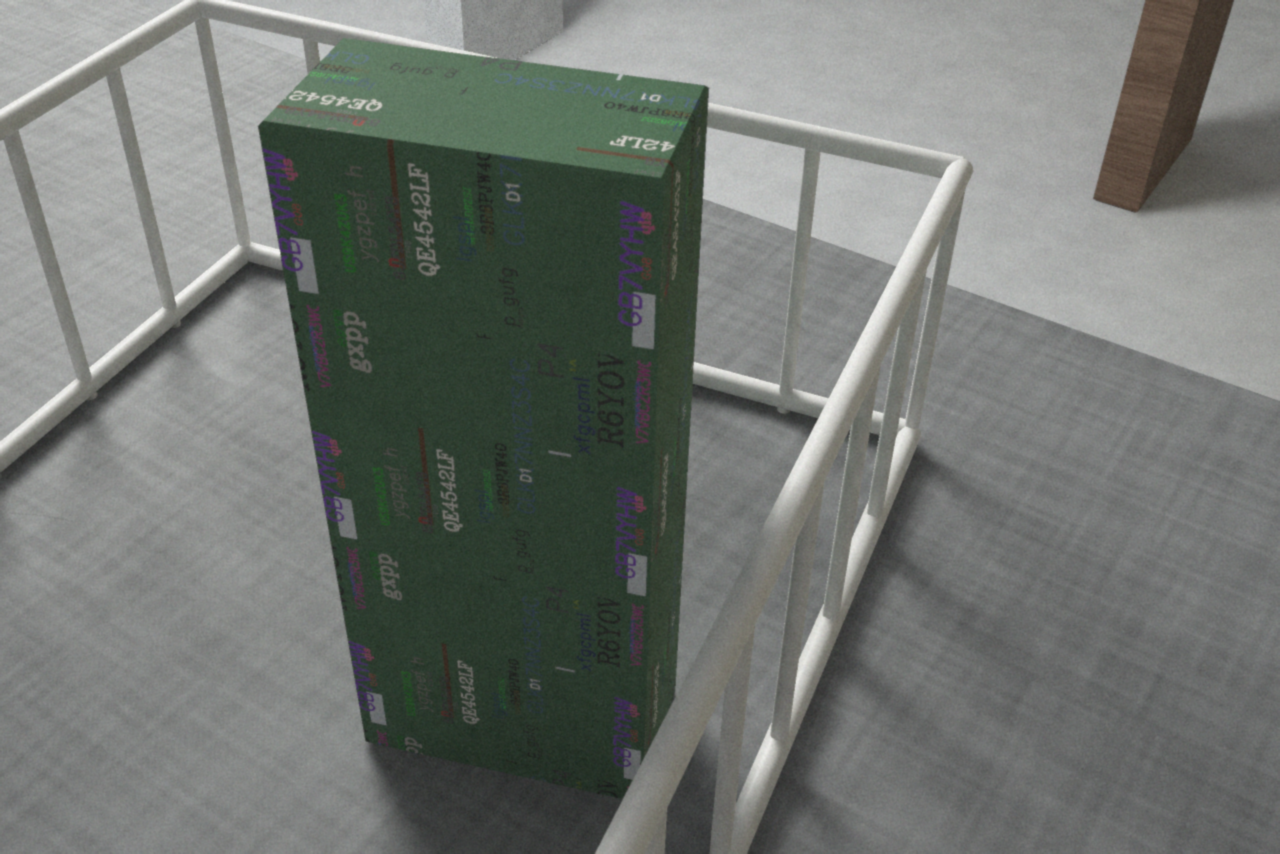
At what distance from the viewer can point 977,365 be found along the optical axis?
0.521 m

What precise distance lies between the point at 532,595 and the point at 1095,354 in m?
0.290

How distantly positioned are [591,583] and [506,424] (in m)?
0.048

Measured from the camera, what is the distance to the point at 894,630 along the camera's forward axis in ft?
1.374

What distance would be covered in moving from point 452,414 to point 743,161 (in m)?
1.733

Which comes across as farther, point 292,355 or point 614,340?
point 292,355

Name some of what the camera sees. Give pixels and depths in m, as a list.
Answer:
- box (498, 392): 0.289 m

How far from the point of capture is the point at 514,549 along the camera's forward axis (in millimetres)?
319

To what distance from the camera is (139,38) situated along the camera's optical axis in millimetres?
467

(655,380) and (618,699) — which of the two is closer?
(655,380)

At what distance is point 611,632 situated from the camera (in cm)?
32.9

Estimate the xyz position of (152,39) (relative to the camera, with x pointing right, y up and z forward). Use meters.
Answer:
(-0.166, 0.132, 0.472)

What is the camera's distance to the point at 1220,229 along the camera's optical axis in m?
1.862

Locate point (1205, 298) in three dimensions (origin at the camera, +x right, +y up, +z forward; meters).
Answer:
(0.708, 0.161, 1.736)

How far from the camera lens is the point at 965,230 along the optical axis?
1.848 metres

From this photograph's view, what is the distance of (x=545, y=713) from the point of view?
0.355 m

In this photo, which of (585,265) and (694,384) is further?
(694,384)

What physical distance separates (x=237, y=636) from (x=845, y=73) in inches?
76.54
